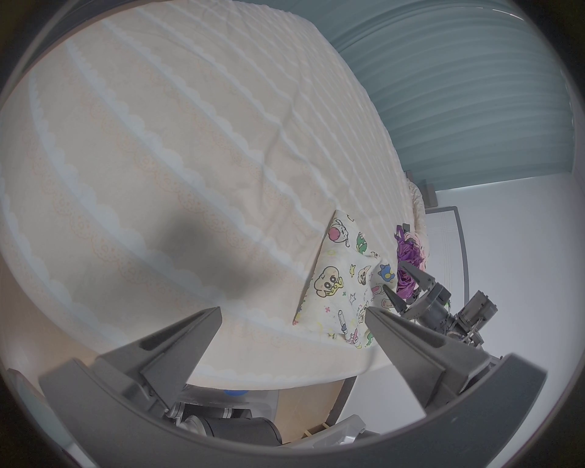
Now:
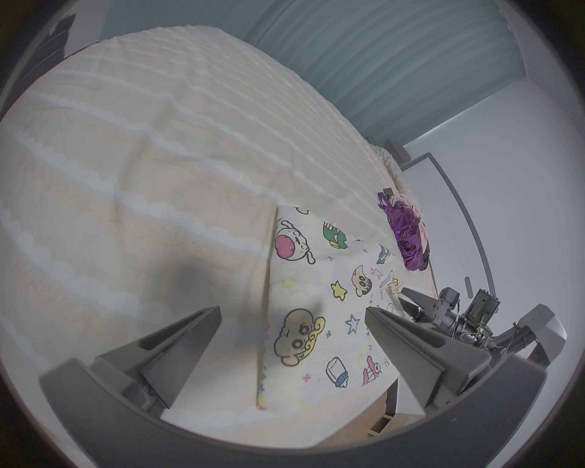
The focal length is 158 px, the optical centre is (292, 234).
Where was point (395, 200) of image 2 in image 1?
[408, 236]
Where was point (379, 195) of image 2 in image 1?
[398, 227]
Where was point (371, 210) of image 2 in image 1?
[388, 236]
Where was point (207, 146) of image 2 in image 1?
[309, 153]
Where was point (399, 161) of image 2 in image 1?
[427, 203]
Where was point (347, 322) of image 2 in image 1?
[351, 295]
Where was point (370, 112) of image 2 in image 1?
[418, 150]
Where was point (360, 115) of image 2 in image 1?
[408, 149]
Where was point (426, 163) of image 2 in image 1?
[449, 214]
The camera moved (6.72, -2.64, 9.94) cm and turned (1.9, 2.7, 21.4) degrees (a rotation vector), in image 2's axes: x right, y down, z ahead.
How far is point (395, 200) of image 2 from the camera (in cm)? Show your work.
In image 1: (408, 236)
Lens distortion: too large to triangulate
Estimated depth ≈ 64.4 cm
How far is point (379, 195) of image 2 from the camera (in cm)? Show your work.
In image 1: (398, 227)
Lens distortion: too large to triangulate
Estimated depth ≈ 56.4 cm
